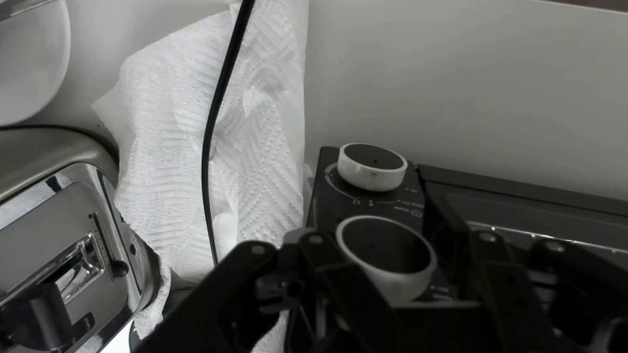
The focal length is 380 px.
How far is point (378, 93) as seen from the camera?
0.995 feet

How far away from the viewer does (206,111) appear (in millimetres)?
302

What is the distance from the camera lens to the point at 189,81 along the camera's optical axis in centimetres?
28.9

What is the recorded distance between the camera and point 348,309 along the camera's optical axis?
0.282 feet

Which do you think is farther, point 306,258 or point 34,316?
point 34,316

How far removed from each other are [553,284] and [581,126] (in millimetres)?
243

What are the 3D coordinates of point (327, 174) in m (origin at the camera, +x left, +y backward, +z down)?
(-0.009, -0.249, -0.001)

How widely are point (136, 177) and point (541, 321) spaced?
0.28m

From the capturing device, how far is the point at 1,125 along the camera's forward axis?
1.020 feet

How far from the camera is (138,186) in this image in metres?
0.29

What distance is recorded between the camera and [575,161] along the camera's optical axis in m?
0.31

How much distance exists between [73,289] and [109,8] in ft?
0.68

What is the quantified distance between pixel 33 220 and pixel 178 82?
132mm

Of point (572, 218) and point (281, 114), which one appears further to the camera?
point (572, 218)

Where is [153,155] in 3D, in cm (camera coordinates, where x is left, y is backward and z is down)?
(12.3, -28.9, -1.6)

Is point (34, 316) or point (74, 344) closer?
point (34, 316)

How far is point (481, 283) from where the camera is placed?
97mm
